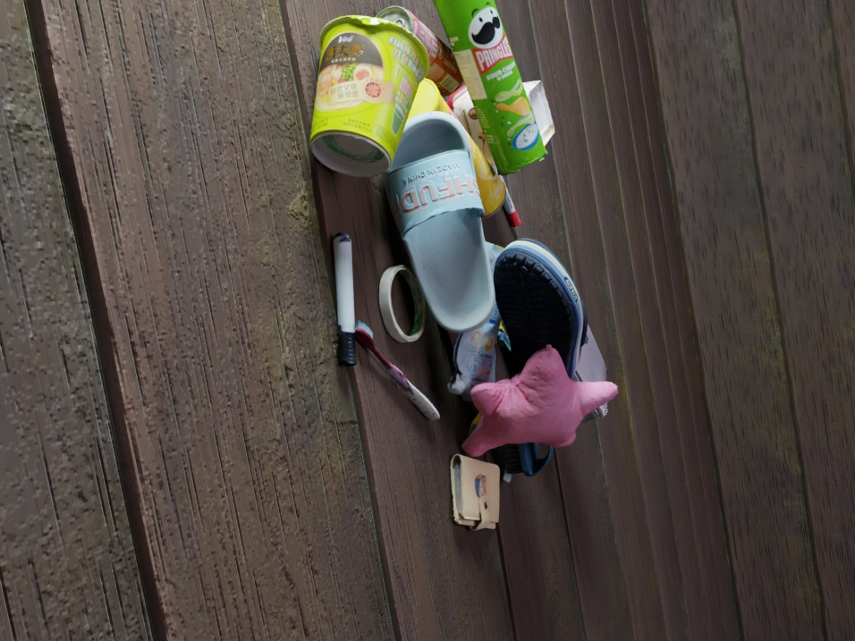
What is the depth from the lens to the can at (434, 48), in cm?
98.5
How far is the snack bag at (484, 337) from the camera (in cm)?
99.1
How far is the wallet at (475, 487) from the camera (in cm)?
101.5
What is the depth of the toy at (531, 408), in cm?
99.3
